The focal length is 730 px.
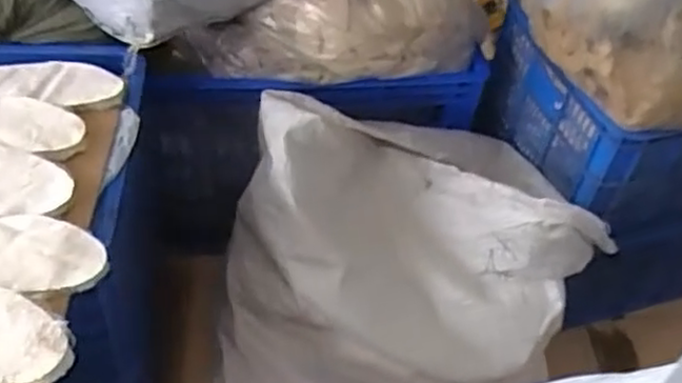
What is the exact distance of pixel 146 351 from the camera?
1.115 meters

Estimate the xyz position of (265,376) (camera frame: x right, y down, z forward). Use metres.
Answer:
(-0.118, 0.291, 1.185)

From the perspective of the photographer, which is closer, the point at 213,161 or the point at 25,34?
the point at 25,34

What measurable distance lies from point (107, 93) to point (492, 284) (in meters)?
0.639

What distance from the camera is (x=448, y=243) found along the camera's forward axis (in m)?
1.159

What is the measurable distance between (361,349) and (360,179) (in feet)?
0.824

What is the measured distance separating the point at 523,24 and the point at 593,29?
0.680ft

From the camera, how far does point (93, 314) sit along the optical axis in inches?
37.49

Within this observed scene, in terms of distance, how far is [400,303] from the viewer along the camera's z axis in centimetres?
114.3

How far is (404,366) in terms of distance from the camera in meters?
1.063

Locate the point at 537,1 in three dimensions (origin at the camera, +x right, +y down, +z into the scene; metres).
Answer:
(0.326, -0.315, 1.185)

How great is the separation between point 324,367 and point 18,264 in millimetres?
483

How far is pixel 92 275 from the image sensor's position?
2.711 feet

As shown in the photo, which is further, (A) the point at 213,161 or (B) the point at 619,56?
(A) the point at 213,161

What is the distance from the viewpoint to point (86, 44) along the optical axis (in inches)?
42.81

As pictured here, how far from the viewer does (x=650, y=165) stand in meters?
1.155

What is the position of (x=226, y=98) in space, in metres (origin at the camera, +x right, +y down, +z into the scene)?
(-0.188, -0.156, 1.210)

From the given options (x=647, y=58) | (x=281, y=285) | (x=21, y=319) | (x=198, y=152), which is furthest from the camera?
(x=198, y=152)

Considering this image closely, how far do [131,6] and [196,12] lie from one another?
0.291 feet

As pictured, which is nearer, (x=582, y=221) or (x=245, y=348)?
(x=582, y=221)

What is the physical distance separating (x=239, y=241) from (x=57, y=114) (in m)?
0.391

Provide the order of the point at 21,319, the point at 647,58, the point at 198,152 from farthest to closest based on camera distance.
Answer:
the point at 198,152 → the point at 647,58 → the point at 21,319

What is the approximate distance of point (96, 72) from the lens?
101.3cm
